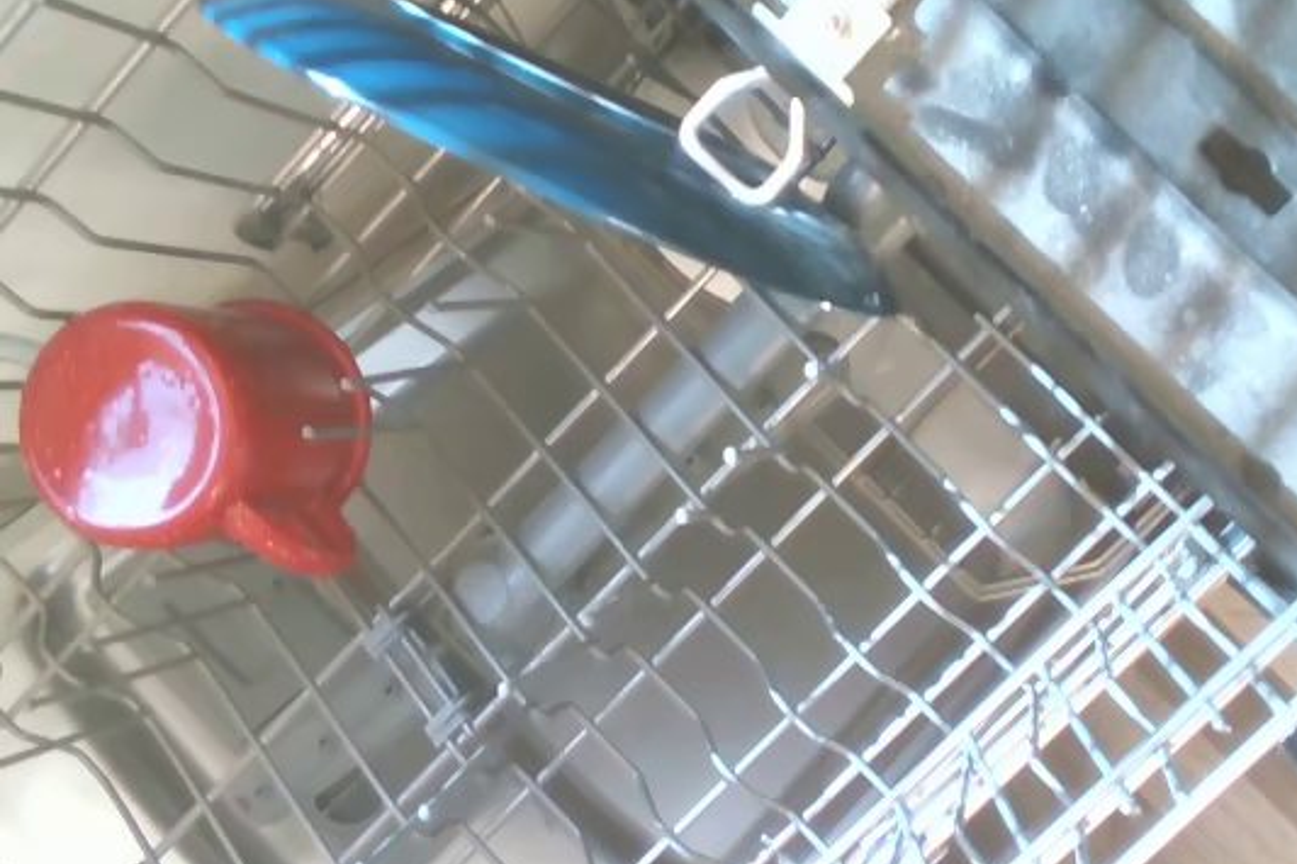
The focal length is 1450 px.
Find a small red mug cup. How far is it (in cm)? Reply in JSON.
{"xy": [181, 424], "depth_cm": 47.3}
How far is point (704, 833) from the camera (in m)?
0.58
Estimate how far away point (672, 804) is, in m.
0.58
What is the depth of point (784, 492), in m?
0.58
